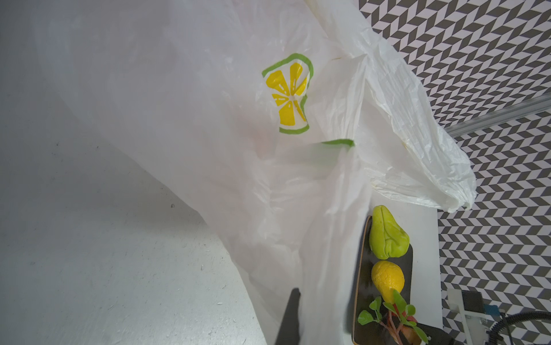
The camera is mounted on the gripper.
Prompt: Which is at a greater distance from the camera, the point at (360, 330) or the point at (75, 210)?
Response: Probably the point at (360, 330).

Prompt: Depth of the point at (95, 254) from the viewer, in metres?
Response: 0.156m, roughly.

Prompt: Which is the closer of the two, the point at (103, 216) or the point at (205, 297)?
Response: The point at (103, 216), I think.

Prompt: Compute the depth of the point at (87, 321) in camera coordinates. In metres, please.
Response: It's 0.148m away.

